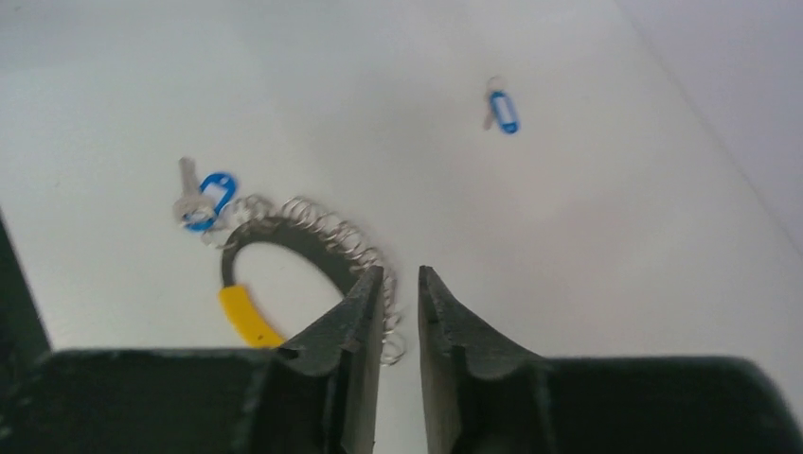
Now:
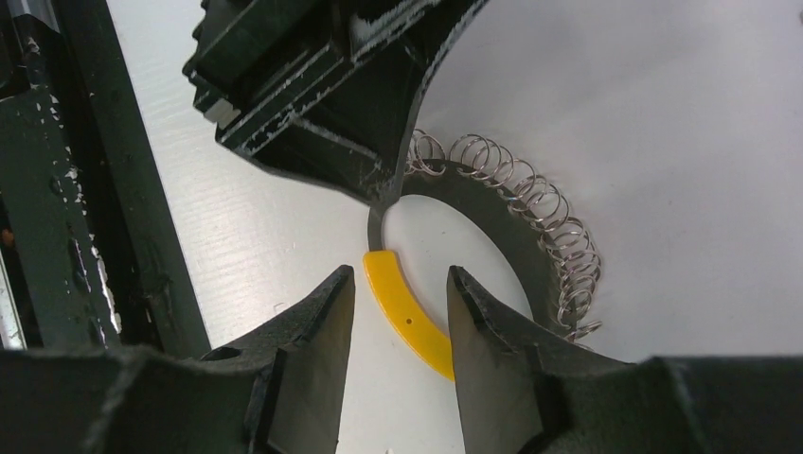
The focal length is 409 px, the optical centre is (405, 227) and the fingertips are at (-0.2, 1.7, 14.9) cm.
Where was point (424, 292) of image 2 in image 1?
[271, 315]
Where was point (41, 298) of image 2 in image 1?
out of view
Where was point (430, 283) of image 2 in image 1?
[276, 308]
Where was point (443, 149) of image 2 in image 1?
[276, 210]
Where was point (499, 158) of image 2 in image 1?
[317, 212]
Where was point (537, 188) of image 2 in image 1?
[345, 230]
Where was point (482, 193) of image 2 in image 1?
[307, 237]
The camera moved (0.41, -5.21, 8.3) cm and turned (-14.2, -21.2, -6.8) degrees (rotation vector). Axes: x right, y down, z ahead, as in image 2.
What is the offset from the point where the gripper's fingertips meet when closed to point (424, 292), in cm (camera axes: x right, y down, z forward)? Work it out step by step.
In image 1: (271, 315)
Lens distortion: small
With the camera's turn undone = (271, 315) rotated by (14.2, 21.2, 6.8) degrees = (425, 203)
Shift in y = 203 − 292 = -89 px
Pixels from centre = 203 − 227 = -24 px
Depth = (focal length × move down − pixels from centre × move ahead) ÷ shift = (409 × (-5.21) − (-24) × 8.3) ÷ (-89) = (-2130.89 − (-199.2)) ÷ (-89) = -1931.69 ÷ (-89) = 21.7 cm
Right of the camera = (x − centre x) × depth ÷ focal length = (424 − 405) × 21.7 ÷ 409 = 1.0 cm
Down from the camera = (y − centre y) × depth ÷ focal length = (292 − 227) × 21.7 ÷ 409 = 3.4 cm
Offset = (right, down, depth) − fingertips = (1.0, 3.4, 21.7) − (-0.2, 1.7, 14.9) = (1.2, 1.7, 6.8) cm
Would the fingertips close on that exact spot? no
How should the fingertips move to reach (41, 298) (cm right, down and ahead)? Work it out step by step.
In image 1: out of view, so can't triangulate
Estimated depth ≈ 21.0 cm
Right of the camera ≈ -19.0 cm
Down from the camera ≈ 3.7 cm
Offset = (right, down, depth) − fingertips = (-19.0, 3.7, 21.0) − (-0.2, 1.7, 14.9) = (-18.8, 2.0, 6.1) cm
Would the fingertips close on that exact spot? no
